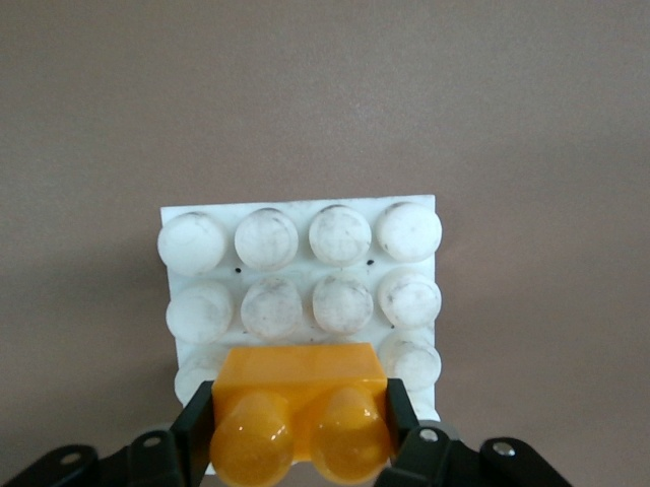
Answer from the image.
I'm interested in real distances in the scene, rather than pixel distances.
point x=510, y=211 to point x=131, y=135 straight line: 18.4 cm
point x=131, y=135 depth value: 17.6 cm
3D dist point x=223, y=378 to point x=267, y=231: 5.6 cm
